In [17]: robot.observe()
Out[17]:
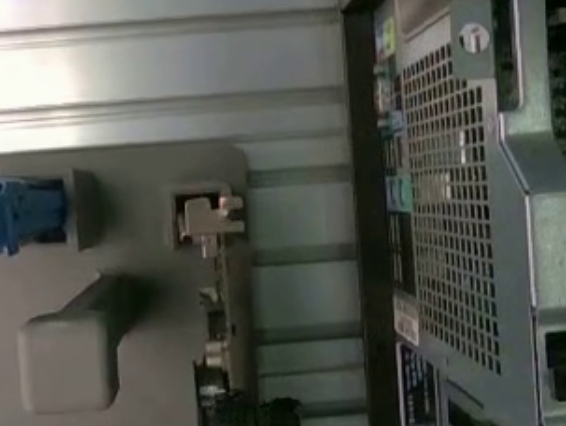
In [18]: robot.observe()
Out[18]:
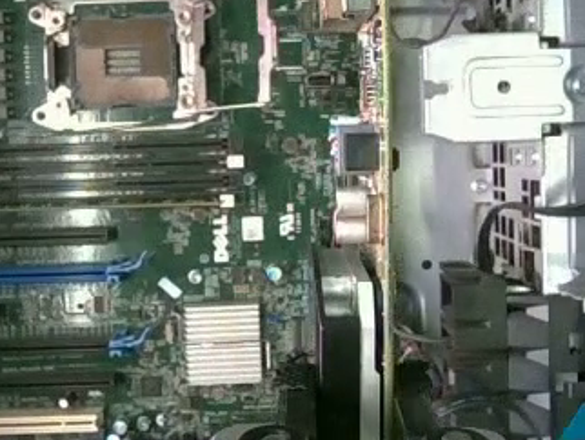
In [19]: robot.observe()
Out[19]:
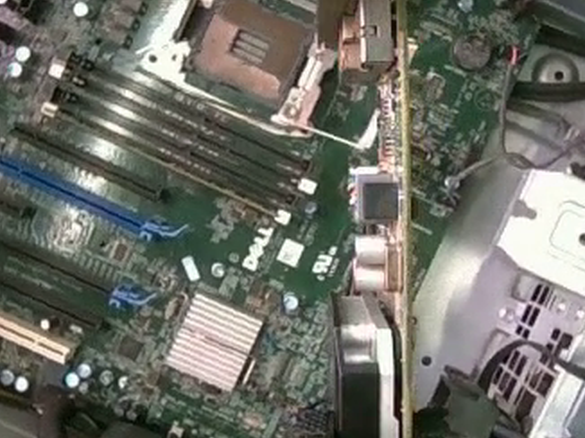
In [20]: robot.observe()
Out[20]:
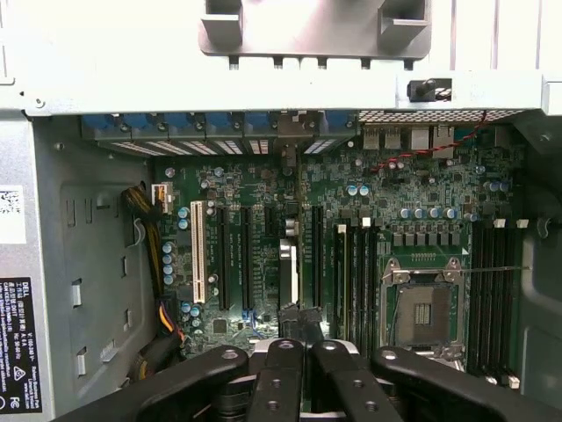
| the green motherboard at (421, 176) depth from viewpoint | 0.302 m. |
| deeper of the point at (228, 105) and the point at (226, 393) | The point at (228, 105). |
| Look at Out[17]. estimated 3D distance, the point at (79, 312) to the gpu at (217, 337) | 0.078 m. |
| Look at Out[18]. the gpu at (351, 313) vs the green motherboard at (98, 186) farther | The green motherboard. |
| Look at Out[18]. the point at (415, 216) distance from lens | 0.415 m. |
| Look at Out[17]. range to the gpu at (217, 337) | 0.299 m. |
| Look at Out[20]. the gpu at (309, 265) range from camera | 0.304 m. |
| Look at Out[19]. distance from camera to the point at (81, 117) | 0.400 m. |
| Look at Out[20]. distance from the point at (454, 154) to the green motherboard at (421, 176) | 0.035 m. |
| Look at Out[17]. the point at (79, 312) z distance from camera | 0.234 m. |
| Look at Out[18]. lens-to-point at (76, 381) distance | 0.410 m. |
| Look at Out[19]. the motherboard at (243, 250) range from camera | 0.402 m. |
